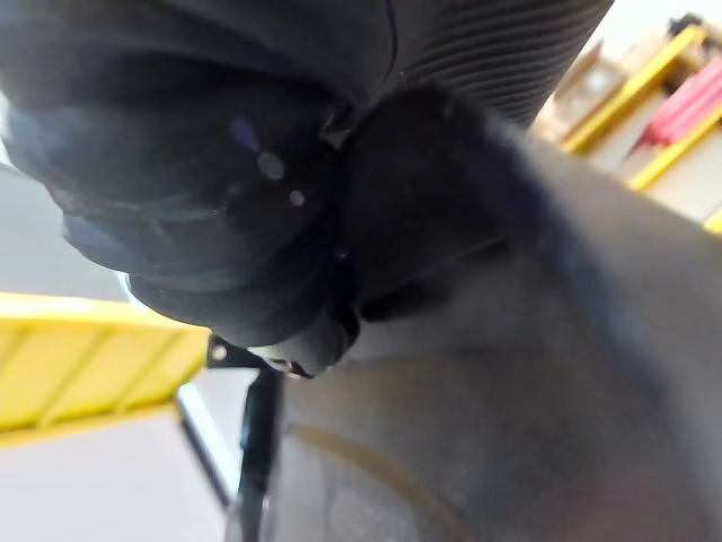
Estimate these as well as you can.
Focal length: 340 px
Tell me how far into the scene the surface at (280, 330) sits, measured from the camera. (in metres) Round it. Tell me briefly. The surface at (280, 330) has a depth from the camera of 0.08 m.
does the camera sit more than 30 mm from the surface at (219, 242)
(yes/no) Yes.
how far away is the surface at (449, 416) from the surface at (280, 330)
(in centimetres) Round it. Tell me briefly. Measured point to point, the surface at (280, 330) and the surface at (449, 416) are 5 cm apart.
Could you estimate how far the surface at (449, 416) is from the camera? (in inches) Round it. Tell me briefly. Measured from the camera, the surface at (449, 416) is 3 in away.
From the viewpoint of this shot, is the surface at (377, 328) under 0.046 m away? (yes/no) No.
